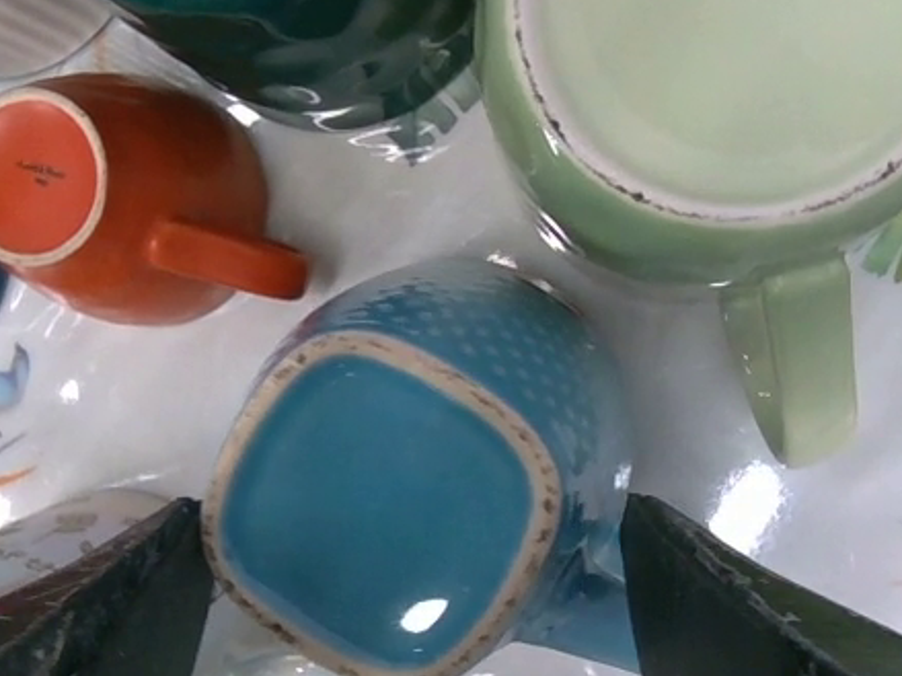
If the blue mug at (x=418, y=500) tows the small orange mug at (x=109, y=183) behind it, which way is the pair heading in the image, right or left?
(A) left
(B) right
B
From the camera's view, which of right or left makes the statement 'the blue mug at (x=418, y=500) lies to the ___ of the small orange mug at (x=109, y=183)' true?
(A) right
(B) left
A
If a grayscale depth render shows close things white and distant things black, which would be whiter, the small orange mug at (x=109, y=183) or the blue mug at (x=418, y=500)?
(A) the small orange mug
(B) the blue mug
B
